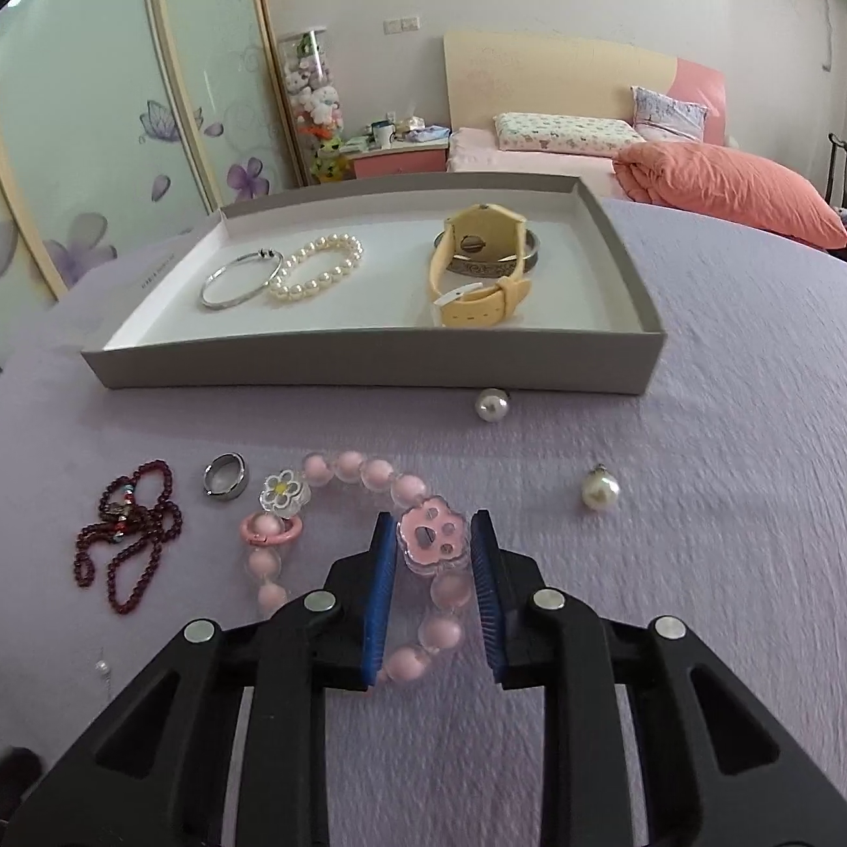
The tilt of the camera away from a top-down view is 38°.
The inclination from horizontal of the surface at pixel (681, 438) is 0°.
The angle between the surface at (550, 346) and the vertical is 1°.
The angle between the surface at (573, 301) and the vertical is 90°.
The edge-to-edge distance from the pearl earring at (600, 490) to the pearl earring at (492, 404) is 4.1 centimeters.
